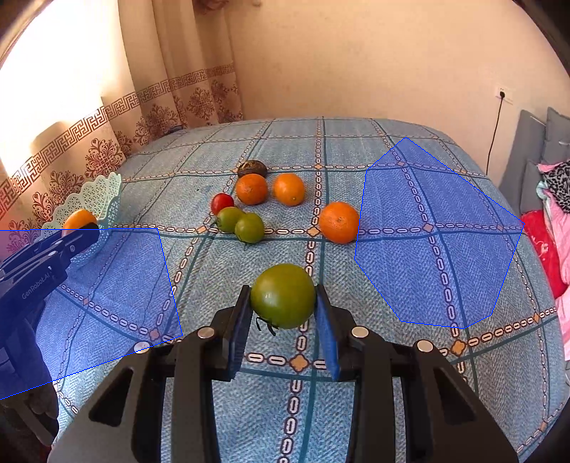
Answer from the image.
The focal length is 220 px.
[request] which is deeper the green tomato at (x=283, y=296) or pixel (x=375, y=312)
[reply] Pixel (x=375, y=312)
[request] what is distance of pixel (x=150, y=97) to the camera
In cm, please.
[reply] 51.8 cm
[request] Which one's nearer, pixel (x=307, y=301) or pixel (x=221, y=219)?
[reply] Pixel (x=307, y=301)
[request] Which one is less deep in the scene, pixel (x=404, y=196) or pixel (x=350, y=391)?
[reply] Pixel (x=350, y=391)
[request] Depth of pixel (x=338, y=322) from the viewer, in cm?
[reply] 8.3 cm
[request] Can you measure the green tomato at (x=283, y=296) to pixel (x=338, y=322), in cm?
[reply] 2.9 cm
